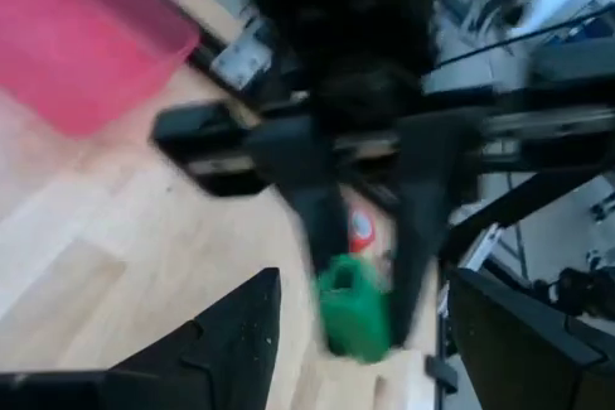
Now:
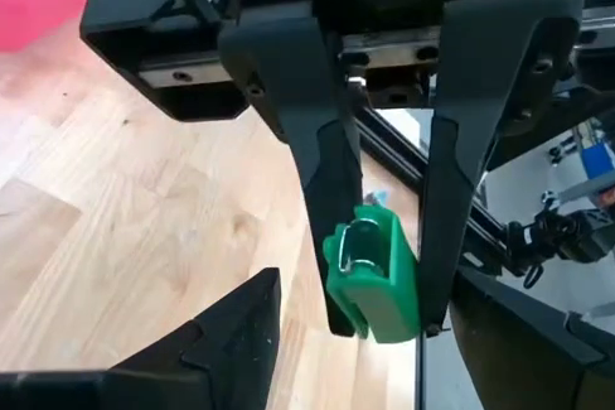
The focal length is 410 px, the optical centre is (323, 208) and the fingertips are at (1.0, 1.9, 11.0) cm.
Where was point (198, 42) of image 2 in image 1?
[230, 142]
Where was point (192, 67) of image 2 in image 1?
[224, 159]
